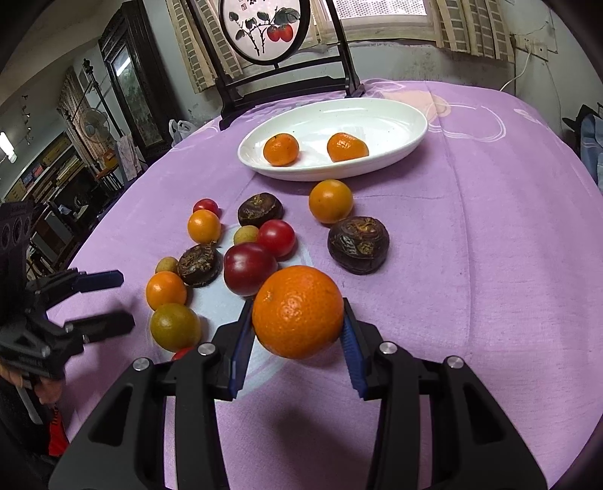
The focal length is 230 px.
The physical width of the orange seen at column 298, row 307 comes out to 0.041 metres.
